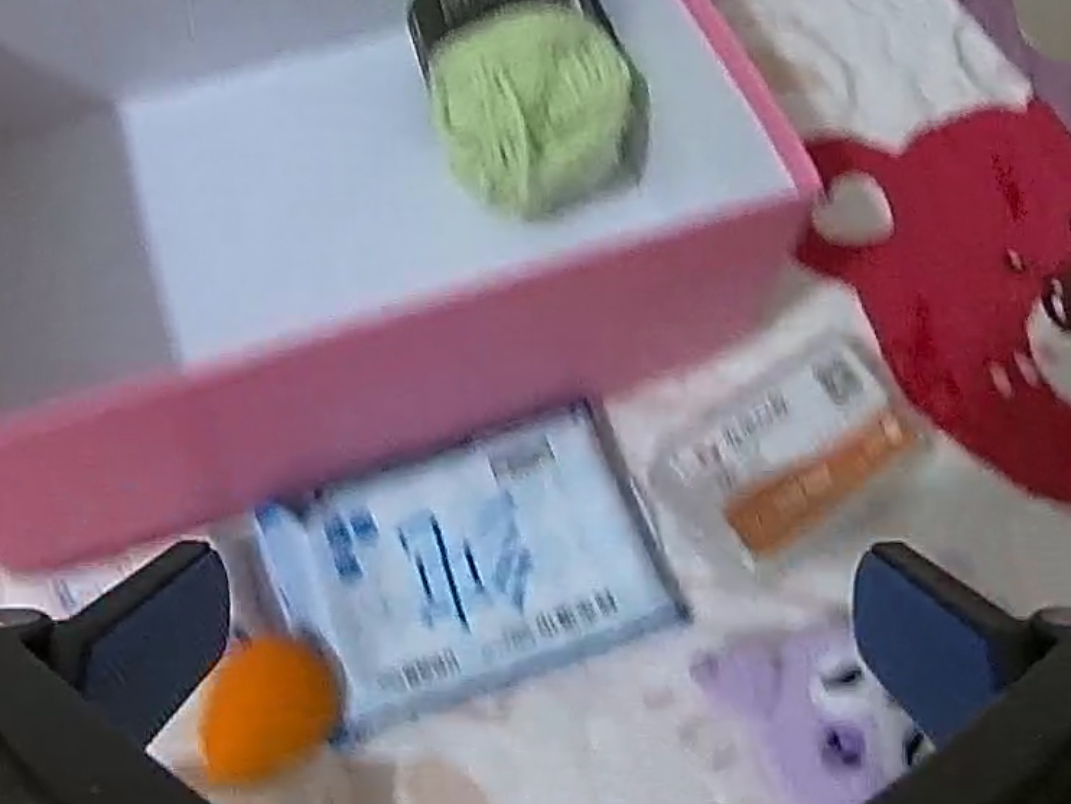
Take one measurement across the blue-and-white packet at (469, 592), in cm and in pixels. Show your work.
True size ≈ 8.0 cm
Edges: (422, 460), (503, 687)
Size in the image = √((503 - 422)² + (687 - 460)²) = 241 px
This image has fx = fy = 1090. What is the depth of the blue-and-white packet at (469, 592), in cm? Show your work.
Depth = focal length · true size / size in the image = 1090 · 8.0 / 241 = 36.2 cm
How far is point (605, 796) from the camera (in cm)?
31.7
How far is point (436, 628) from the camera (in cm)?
33.3
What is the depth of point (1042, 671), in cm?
8.4
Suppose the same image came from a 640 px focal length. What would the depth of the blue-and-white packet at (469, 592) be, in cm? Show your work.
Depth = focal length · true size / size in the image = 640 · 8.0 / 241 = 21.2 cm
